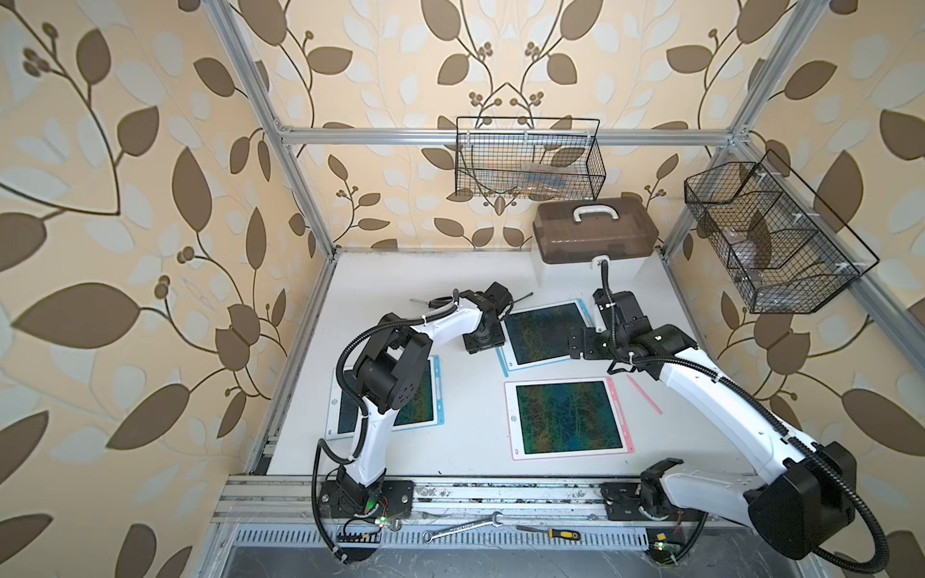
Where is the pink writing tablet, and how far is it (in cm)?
(585, 420), 86.7 cm
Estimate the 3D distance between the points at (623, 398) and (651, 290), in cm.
39.4
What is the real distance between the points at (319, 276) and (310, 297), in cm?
9.0
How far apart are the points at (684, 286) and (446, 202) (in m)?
0.835
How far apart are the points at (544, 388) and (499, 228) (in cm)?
55.1
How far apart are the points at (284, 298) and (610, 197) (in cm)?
101.4
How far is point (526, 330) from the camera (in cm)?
102.8
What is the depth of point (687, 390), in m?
0.515
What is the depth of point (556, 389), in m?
0.914
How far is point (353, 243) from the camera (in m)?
1.259
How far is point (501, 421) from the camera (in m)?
0.869
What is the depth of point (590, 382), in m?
0.929
